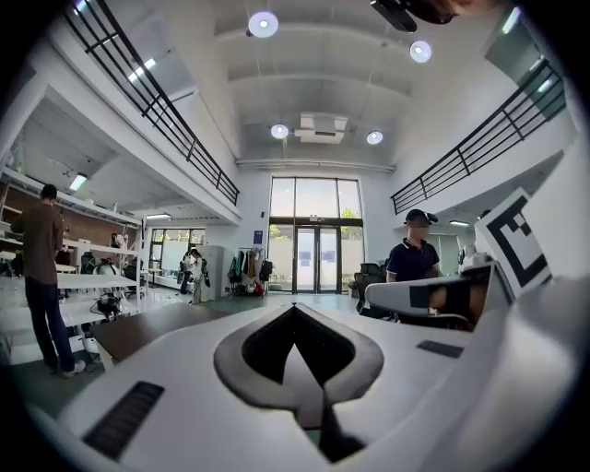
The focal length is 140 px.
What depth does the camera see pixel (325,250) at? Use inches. Around 185.6 inches
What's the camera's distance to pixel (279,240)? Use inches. Around 188.1 inches
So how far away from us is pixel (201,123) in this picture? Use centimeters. Around 244.4 centimeters
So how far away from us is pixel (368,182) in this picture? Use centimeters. Around 484.1 centimeters
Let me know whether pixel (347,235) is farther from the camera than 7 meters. No
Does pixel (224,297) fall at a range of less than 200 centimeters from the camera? No
